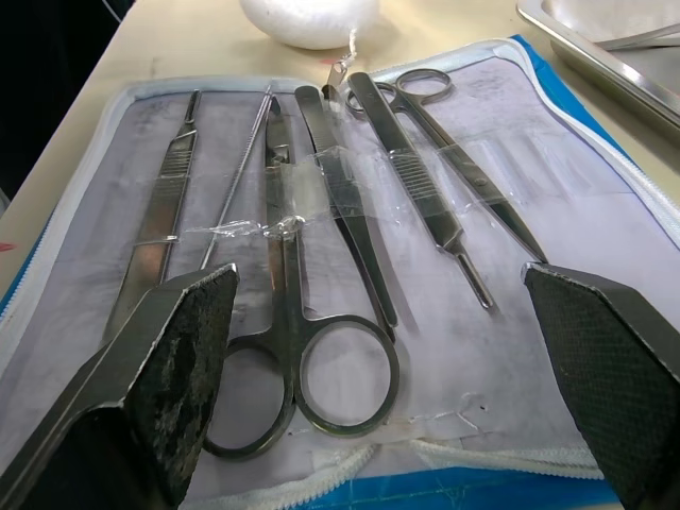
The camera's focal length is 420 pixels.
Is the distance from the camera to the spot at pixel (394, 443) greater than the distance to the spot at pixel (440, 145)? no
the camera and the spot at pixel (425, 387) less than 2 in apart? no
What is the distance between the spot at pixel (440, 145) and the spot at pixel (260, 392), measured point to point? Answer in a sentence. Between the spot at pixel (440, 145) and the spot at pixel (260, 392), the distance is 4.0 in.
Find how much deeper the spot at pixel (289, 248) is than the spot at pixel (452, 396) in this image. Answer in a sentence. The range offset of the spot at pixel (289, 248) beyond the spot at pixel (452, 396) is 1.0 in.
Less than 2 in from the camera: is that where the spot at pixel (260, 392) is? no
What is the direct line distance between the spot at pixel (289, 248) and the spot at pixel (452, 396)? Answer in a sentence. A string stretched from the spot at pixel (289, 248) to the spot at pixel (452, 396) would measure 2.2 in.
